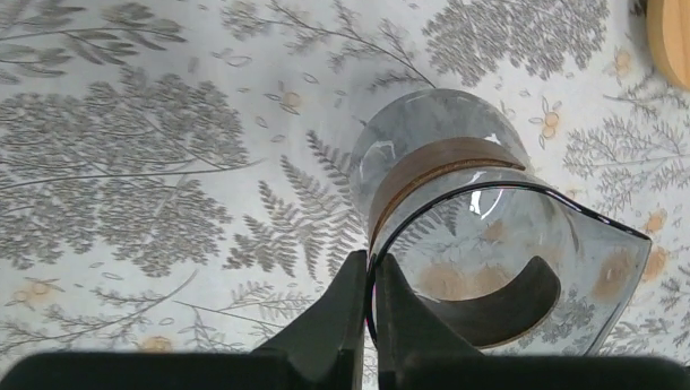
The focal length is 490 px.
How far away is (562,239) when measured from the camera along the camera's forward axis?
0.480ft

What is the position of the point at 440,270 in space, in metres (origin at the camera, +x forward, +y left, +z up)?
(0.153, -0.031, -0.024)

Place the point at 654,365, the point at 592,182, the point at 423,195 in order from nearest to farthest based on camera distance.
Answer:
the point at 654,365
the point at 423,195
the point at 592,182

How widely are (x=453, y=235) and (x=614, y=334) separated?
0.32 meters

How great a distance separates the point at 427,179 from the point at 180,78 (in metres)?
0.15

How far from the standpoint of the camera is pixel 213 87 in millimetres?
241

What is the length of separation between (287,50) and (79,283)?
0.522 ft

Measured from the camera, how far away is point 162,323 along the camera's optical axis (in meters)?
0.28

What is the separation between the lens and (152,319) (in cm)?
27.3

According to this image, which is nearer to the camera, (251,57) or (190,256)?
(251,57)

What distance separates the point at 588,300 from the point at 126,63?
0.21 meters

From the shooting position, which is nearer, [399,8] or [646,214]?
[399,8]

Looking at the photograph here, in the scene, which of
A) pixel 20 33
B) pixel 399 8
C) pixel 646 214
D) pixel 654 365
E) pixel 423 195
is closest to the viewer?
pixel 654 365

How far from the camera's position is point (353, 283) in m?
0.11

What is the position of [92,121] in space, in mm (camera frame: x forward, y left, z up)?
(233, 116, 34)

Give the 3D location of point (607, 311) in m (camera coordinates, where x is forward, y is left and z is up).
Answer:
(0.151, -0.085, -0.038)

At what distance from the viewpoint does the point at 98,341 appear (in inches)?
10.63

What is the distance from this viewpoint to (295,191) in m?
0.27

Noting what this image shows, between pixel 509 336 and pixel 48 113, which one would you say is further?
pixel 48 113

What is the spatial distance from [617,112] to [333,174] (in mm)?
195

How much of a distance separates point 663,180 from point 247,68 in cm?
30.3

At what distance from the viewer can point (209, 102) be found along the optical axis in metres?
0.24

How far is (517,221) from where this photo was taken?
14.7cm
